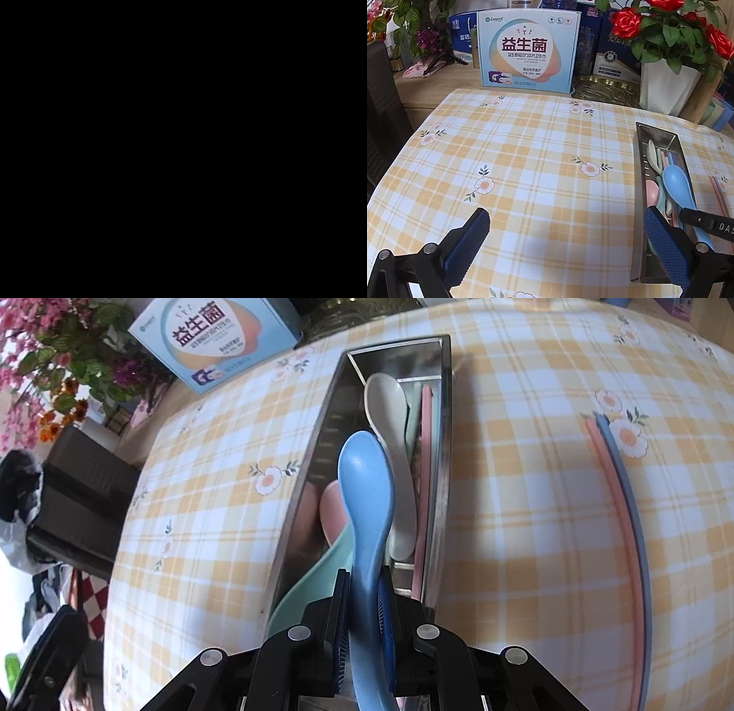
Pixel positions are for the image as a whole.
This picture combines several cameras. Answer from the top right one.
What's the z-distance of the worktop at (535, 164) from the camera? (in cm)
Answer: 30.3
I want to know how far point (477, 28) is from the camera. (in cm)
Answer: 41.5
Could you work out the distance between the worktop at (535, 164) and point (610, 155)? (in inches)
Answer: 5.3
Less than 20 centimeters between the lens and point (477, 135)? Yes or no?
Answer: no
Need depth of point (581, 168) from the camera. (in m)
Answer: 0.303
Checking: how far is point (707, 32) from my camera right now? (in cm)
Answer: 21.2
